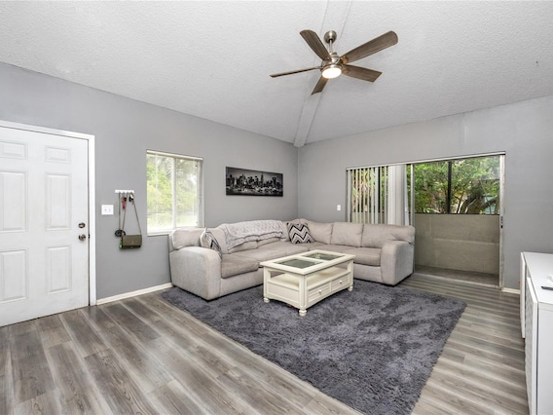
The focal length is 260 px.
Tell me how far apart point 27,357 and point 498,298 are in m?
5.00

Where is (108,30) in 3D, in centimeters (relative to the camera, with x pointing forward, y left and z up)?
(224, 145, 153)

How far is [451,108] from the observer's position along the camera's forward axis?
3836mm

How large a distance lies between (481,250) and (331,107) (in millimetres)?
3950

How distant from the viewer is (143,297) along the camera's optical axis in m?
3.40

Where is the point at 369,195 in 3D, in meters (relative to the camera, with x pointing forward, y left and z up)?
(5.05, -1.81, 0.24)

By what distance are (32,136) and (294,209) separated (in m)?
4.55

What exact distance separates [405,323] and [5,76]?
15.5 ft

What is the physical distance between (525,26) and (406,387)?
300 centimetres

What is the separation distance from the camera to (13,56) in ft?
8.22

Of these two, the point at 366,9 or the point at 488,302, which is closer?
the point at 366,9

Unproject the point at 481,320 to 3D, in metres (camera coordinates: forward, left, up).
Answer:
(2.68, -2.12, -1.16)

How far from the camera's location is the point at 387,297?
3.26 m

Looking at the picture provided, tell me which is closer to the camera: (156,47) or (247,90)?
(156,47)

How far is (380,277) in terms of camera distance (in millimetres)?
3789

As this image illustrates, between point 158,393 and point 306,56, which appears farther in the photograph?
point 306,56

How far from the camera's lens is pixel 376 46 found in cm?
207

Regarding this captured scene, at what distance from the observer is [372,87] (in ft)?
10.8

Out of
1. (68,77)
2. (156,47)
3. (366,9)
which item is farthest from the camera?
(68,77)

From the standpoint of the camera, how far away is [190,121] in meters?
4.05

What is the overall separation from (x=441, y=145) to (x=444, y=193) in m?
1.88

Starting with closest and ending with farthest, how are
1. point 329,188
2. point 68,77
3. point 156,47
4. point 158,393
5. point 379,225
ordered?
point 158,393 → point 156,47 → point 68,77 → point 379,225 → point 329,188

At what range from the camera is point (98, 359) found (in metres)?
2.02
